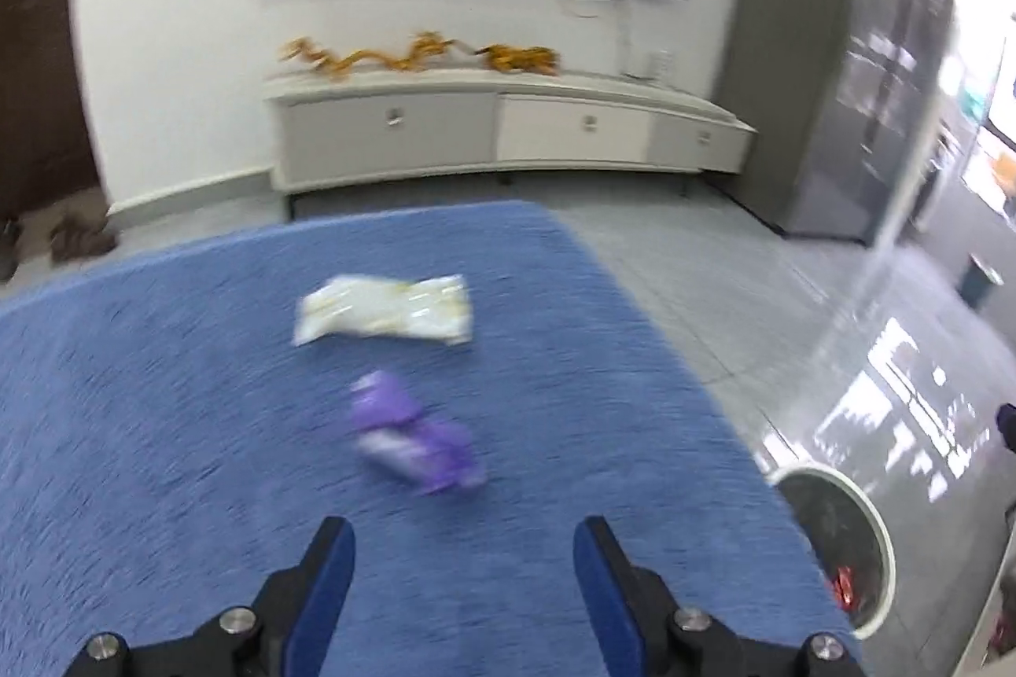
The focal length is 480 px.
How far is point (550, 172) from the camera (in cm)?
165.1
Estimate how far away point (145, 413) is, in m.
0.229
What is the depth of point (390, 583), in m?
0.187
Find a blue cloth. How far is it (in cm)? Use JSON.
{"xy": [124, 443], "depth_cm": 21.4}
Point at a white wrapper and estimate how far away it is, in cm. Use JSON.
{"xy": [355, 304], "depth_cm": 26.6}
